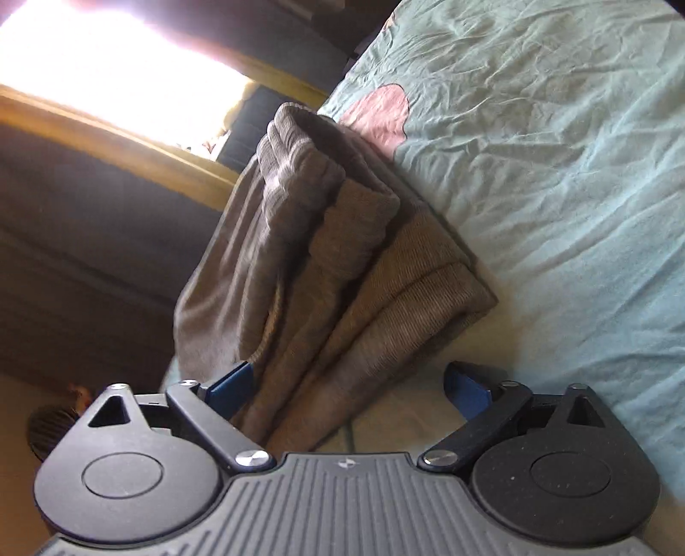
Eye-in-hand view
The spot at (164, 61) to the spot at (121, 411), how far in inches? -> 46.8 inches
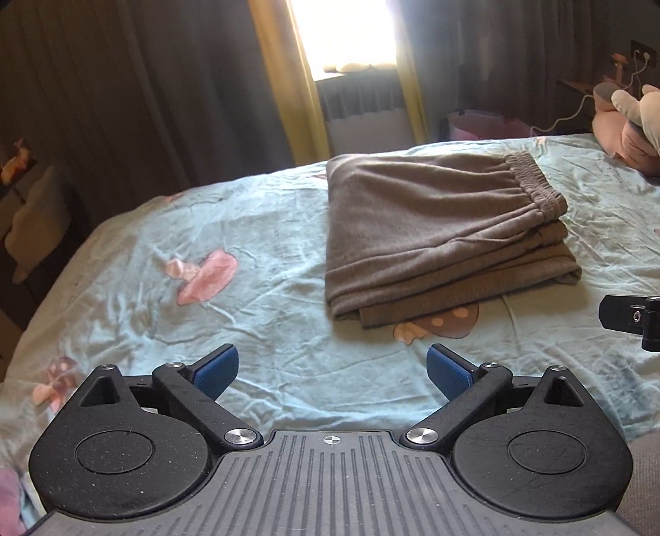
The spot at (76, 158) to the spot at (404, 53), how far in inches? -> 60.7 inches
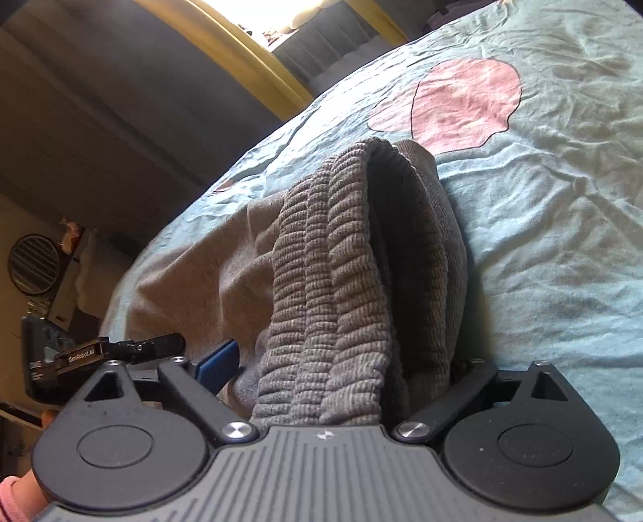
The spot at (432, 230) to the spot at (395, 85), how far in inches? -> 9.1 inches
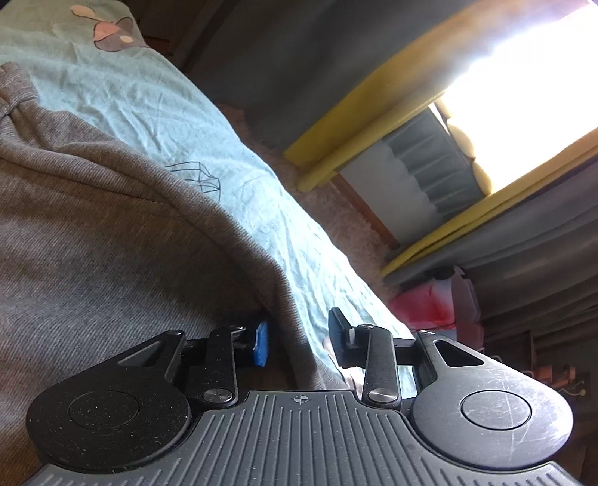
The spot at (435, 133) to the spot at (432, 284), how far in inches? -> 19.7 inches
